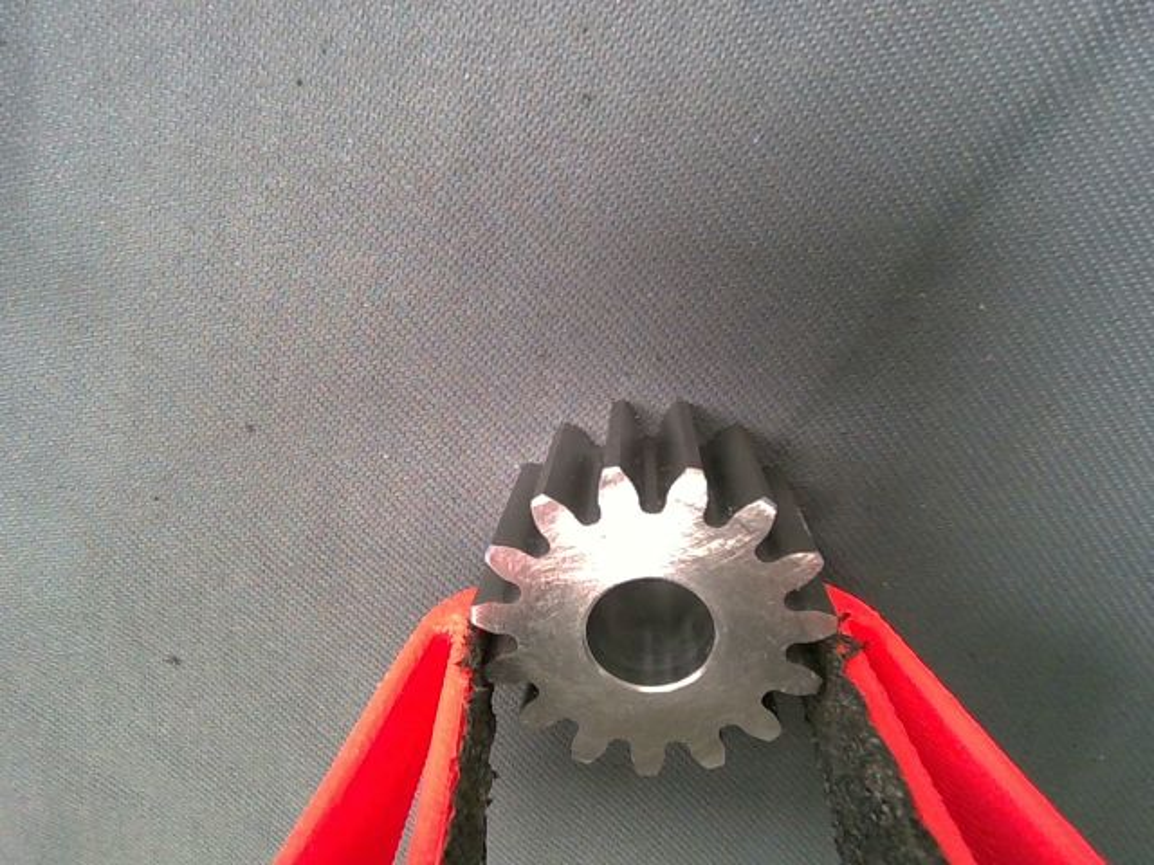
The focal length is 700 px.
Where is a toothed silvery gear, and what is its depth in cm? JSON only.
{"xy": [646, 559], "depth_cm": 7.5}
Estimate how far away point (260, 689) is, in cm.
11.8
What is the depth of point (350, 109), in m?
0.086
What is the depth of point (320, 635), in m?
0.113
